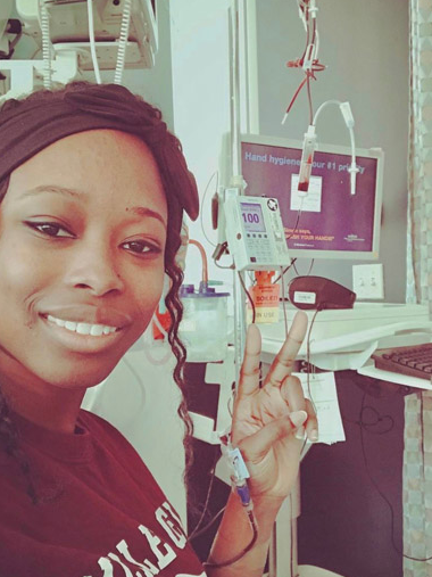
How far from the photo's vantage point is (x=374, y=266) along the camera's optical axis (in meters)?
1.89

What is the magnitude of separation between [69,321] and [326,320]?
76 cm

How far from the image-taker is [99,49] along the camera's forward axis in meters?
0.70

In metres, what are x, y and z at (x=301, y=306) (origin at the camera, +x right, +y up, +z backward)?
(0.20, -0.04, -1.26)

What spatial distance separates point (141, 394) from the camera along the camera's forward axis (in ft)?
2.29

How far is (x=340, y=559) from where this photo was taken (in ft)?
5.71

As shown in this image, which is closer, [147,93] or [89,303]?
[89,303]

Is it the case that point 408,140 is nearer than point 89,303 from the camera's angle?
No

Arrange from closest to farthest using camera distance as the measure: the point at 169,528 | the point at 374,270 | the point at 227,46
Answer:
the point at 169,528 → the point at 227,46 → the point at 374,270

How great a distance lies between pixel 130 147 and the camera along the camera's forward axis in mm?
546

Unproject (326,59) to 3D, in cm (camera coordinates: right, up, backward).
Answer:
(39, 80, -188)

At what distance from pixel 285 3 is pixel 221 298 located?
4.48ft

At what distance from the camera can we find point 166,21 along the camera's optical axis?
853 mm

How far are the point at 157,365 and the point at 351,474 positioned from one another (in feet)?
4.30

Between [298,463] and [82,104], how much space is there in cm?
55

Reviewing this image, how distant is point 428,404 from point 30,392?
138 centimetres

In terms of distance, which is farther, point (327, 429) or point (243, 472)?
point (327, 429)

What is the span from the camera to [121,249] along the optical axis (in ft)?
1.75

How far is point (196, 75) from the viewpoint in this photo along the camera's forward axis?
80 centimetres

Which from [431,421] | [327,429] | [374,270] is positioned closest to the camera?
[327,429]

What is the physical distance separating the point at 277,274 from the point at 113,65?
408 mm

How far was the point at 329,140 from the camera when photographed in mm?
1879

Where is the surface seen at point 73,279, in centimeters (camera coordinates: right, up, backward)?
(-13, 1, -50)
